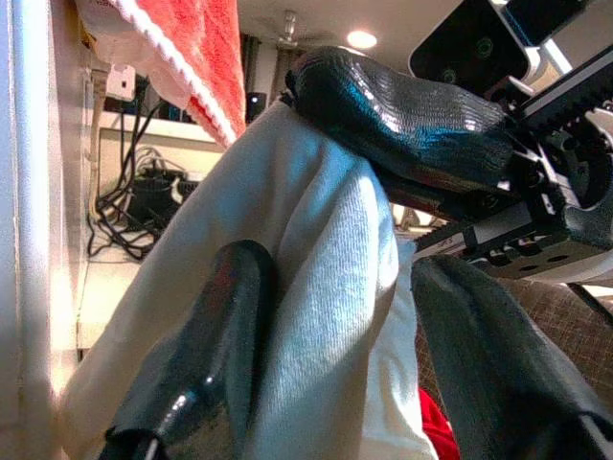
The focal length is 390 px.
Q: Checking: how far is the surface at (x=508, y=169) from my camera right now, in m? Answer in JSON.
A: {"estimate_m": 0.114}
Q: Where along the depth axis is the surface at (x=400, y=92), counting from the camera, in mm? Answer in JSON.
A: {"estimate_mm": 98}
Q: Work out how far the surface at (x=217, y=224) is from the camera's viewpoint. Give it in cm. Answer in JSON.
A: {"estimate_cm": 10.9}
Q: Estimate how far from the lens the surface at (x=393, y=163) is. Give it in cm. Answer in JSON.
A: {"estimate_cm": 10.1}
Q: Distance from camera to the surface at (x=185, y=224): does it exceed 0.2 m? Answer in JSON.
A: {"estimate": false}
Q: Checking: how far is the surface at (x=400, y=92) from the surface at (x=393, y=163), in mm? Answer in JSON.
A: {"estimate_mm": 18}
